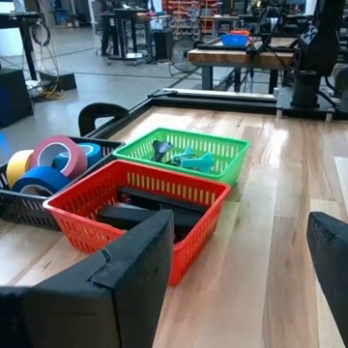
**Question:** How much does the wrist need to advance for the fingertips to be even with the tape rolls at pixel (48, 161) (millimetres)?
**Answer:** 262 mm

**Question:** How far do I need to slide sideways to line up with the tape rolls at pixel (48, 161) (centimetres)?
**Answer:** 21.2 cm left

